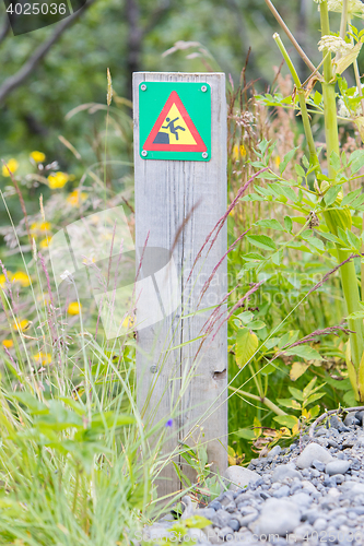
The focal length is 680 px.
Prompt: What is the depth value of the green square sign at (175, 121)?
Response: Around 94.8 centimeters.

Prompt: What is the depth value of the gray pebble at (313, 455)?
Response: Around 92.5 centimeters.

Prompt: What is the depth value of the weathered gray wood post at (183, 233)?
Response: Around 97.4 centimeters.

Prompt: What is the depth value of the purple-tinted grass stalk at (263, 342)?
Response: Around 98.9 centimeters.

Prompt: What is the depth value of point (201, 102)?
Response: Around 93.9 centimeters.

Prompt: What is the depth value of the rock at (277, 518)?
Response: Around 78.4 centimeters.

